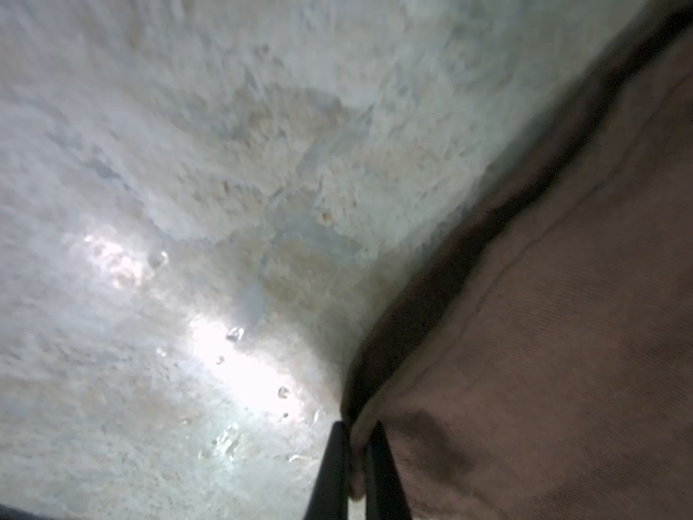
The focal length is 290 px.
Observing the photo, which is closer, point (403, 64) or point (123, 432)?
point (403, 64)

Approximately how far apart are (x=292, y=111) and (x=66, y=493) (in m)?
0.137

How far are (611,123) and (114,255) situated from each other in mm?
127

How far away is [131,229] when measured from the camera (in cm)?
7.1

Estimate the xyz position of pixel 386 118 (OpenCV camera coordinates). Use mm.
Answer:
(10, -31, 70)

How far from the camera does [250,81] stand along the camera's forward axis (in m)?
0.063

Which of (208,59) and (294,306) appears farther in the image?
(294,306)

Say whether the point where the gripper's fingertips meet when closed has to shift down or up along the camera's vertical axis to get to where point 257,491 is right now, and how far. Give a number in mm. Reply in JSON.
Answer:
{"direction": "down", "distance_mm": 31}

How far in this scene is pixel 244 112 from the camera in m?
0.065

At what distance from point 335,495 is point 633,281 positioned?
0.103 meters

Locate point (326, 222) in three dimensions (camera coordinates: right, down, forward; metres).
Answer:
(-0.005, -0.009, 0.077)

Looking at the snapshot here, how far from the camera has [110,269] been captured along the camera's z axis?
2.90 inches

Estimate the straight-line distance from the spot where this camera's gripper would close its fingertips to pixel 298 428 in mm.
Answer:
21

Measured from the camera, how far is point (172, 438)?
9.6 cm

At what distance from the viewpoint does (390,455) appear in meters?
0.075

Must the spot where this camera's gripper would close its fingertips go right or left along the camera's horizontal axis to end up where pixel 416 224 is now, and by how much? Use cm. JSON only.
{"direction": "right", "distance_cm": 1.8}

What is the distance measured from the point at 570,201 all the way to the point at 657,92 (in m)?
0.029

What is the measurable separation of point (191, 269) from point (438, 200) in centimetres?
6.7

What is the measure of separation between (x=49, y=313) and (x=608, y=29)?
15.2 centimetres

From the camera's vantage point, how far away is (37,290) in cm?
7.3

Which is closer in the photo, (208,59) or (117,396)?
(208,59)

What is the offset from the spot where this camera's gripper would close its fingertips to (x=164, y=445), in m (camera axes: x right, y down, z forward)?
(-0.062, 0.005, 0.004)

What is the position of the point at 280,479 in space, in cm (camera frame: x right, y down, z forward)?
(-2.5, 7.9, 11.1)

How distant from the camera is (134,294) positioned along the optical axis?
0.252 ft

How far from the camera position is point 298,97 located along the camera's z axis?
0.066 meters
